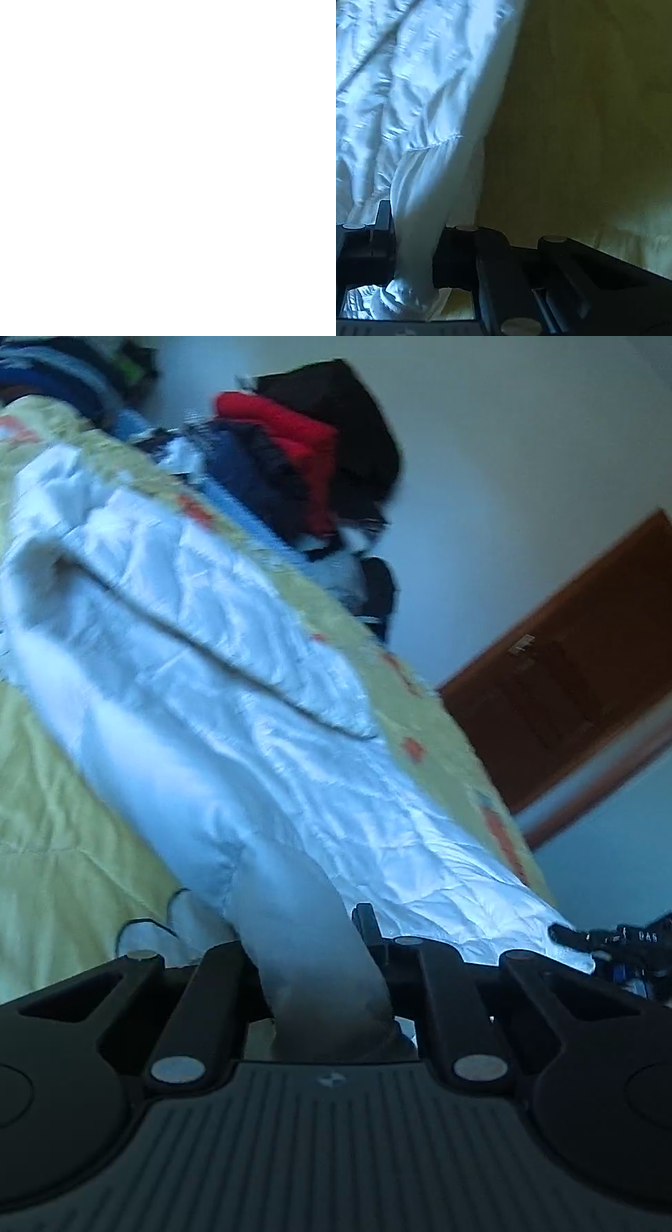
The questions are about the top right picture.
Question: how far away is the yellow bedspread @ (654, 78) from the camera in this shot
Give it in inches. Answer in a sentence.
Answer: The depth is 6.9 in.

Question: From the camera, how far is the surface at (562, 66), in inches? Tell me briefly.
Answer: Around 9.0 in.

Question: Give an estimate of the distance between the yellow bedspread @ (654, 78) and the surface at (527, 53). Give it in inches. Answer in a sentence.
Answer: My estimate is 4.0 in.

Question: From the camera, how far is the surface at (376, 250), in inches? Tell me briefly.
Answer: 3.7 in.

